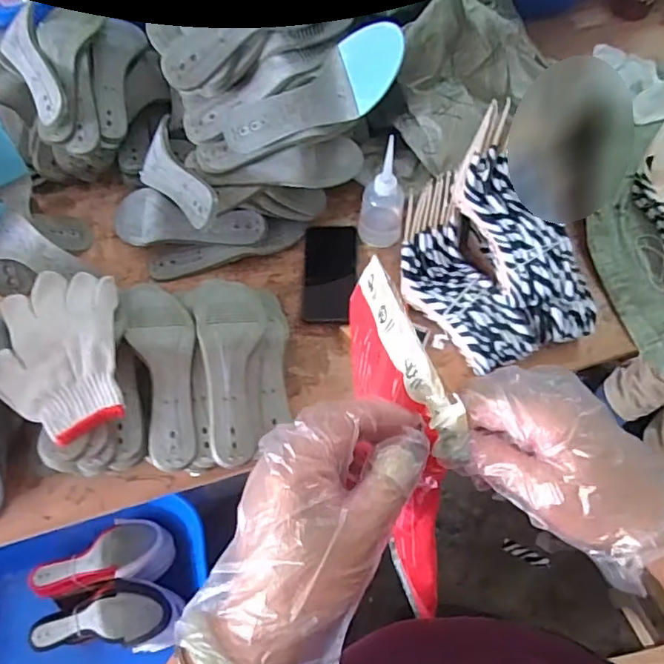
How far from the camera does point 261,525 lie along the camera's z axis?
269 mm

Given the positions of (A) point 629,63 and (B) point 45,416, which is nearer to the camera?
(B) point 45,416

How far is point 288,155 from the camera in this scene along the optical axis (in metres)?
0.73

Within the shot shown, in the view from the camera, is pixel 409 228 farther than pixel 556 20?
No

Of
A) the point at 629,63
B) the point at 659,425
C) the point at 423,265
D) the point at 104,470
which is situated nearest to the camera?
the point at 104,470

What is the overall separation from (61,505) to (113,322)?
23.5 centimetres

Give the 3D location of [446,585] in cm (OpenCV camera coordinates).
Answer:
(26.4, 58.4, 128.7)

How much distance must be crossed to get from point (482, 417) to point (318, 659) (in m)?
0.14

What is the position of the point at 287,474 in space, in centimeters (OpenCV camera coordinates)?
(-2.2, 7.0, 27.2)

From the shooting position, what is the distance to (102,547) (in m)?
1.17

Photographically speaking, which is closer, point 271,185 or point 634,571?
point 634,571

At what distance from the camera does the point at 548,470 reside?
27.4 cm

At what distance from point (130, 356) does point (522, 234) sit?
0.50 meters

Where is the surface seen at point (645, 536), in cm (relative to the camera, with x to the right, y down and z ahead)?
(14.7, 9.6, 26.2)

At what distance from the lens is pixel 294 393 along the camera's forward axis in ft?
2.41

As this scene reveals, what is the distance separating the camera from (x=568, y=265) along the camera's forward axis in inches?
27.33

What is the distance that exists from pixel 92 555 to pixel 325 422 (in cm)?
109.1

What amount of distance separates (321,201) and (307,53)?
0.670 feet

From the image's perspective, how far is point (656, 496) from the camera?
266mm

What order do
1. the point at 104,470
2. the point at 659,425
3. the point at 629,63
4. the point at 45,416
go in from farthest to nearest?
the point at 659,425 → the point at 629,63 → the point at 104,470 → the point at 45,416

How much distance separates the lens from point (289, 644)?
256mm

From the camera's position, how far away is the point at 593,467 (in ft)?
0.87

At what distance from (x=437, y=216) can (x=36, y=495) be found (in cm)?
62.0
